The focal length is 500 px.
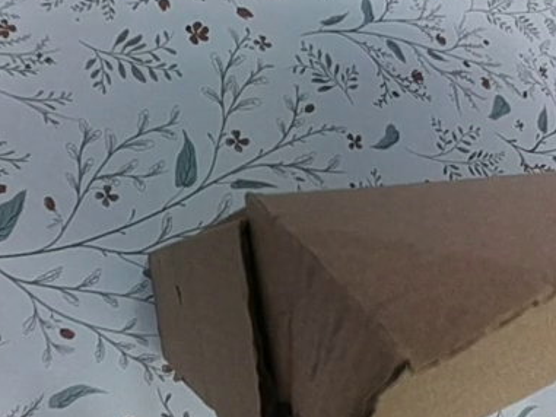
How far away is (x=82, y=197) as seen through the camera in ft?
0.870

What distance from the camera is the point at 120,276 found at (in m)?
0.264

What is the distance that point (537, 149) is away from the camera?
406 millimetres

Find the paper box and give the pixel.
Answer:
(461, 264)

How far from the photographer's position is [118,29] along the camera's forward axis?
11.54 inches

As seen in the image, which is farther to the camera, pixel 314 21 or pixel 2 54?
pixel 314 21

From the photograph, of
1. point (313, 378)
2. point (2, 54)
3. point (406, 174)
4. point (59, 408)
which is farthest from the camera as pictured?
point (406, 174)

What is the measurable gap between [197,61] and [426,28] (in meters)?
0.203

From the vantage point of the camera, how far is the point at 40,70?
270 mm

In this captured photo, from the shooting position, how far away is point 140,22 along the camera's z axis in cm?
30.0

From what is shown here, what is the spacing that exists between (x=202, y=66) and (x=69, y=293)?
162 mm

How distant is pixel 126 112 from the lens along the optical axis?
0.284 meters

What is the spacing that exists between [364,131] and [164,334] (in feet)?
0.630

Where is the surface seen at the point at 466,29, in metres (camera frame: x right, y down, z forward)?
(0.170, -0.160, 0.407)

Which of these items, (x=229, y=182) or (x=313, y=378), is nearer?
(x=313, y=378)

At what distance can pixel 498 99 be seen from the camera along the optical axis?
40.0 centimetres

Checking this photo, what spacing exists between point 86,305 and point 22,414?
7.2 centimetres

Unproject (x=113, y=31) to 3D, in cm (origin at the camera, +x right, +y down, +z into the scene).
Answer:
(-10.6, -11.1, 29.2)
